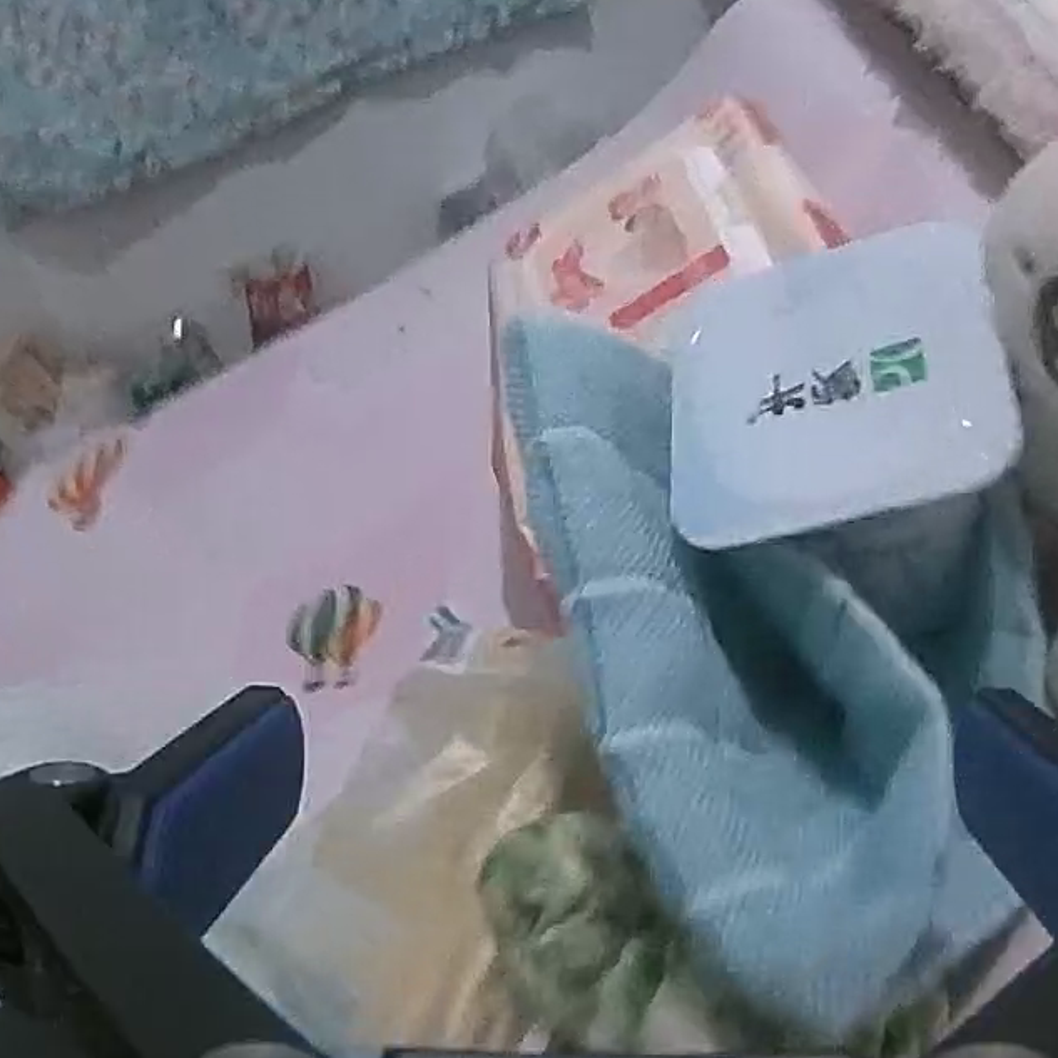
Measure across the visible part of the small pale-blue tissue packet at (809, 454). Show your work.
Actual span ~ 6.3 cm
Opposite edges: (672, 486), (1017, 407)
Span in pixels = sqrt((1017 - 672)**2 + (486 - 407)**2) = 354 px
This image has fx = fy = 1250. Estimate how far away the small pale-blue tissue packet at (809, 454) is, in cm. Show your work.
Distance = focal length * actual span / span in pixels = 1250 * 6.3 / 354 = 22.2 cm
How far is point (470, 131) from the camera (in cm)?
180.1
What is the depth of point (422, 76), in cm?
174.9
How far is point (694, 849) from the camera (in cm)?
17.1
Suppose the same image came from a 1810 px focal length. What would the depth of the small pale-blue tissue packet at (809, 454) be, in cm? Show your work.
Distance = focal length * actual span / span in pixels = 1810 * 6.3 / 354 = 32.2 cm
